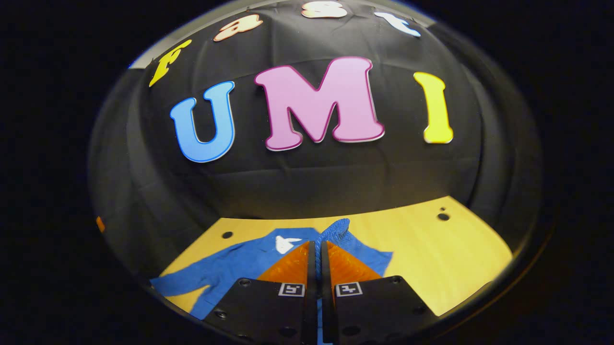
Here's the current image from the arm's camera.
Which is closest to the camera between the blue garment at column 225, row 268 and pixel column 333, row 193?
blue garment at column 225, row 268
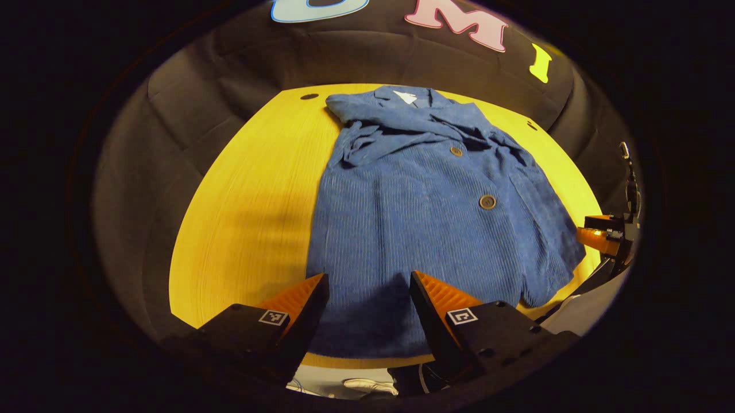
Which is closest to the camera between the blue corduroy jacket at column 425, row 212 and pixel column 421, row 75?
blue corduroy jacket at column 425, row 212
